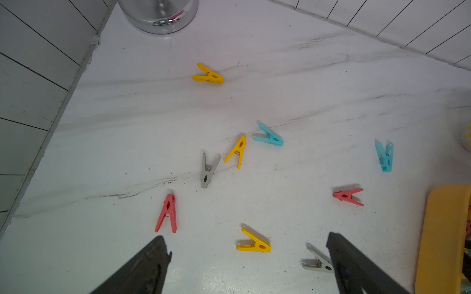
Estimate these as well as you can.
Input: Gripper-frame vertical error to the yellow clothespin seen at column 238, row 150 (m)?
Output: down: 0.048 m
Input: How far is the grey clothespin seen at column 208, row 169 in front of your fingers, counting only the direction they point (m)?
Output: 0.175 m
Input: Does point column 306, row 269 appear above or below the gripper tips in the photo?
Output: below
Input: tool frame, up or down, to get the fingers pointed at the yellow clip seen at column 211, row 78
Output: up
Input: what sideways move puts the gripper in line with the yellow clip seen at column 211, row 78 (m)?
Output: left: 0.056 m
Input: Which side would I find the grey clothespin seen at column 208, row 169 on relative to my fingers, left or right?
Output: left
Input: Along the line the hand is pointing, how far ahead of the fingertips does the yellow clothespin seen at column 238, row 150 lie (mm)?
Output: 194 mm
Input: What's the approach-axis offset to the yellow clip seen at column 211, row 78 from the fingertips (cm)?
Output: 26.6 cm
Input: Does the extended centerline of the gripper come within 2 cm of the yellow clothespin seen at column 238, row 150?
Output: no
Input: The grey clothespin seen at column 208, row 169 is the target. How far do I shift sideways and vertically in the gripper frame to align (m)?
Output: left: 0.057 m and down: 0.073 m
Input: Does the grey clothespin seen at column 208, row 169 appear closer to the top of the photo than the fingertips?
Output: yes
